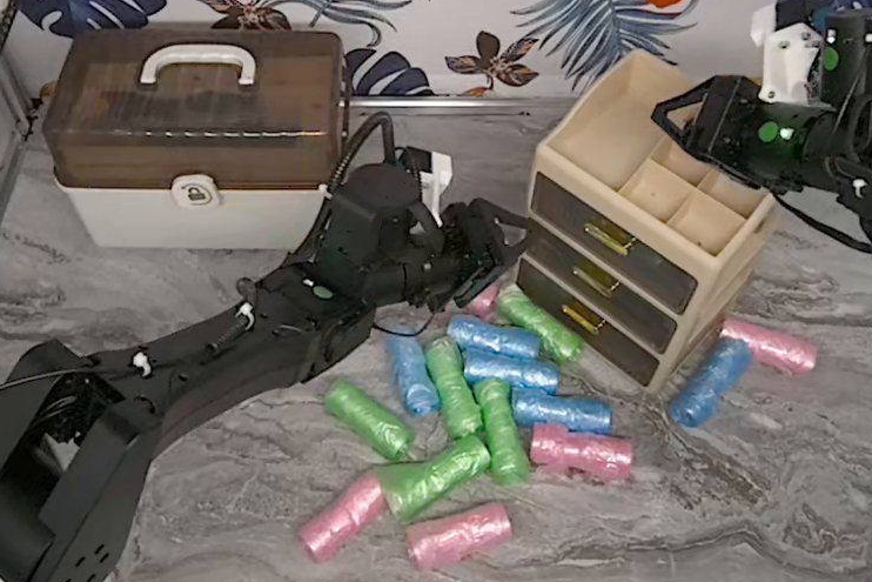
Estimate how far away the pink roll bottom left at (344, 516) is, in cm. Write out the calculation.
Real size ≈ 9.9 cm
Edge pixels: (306, 554), (381, 479)
Size in the image = √((381 − 306)² + (554 − 479)²) = 106 px
Focal length ≈ 880 px
Distance = focal length × real size ÷ size in the image = 880 × 9.9 ÷ 106 = 82.2 cm
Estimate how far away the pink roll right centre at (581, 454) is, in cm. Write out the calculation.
Real size ≈ 10.7 cm
Edge pixels: (528, 445), (634, 464)
Size in the image = √((634 − 528)² + (464 − 445)²) = 108 px
Distance = focal length × real size ÷ size in the image = 880 × 10.7 ÷ 108 = 87.2 cm
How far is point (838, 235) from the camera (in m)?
0.61
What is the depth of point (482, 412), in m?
0.92
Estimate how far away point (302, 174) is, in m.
0.98
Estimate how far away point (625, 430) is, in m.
0.94
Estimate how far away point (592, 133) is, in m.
0.90
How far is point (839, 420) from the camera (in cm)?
94.6
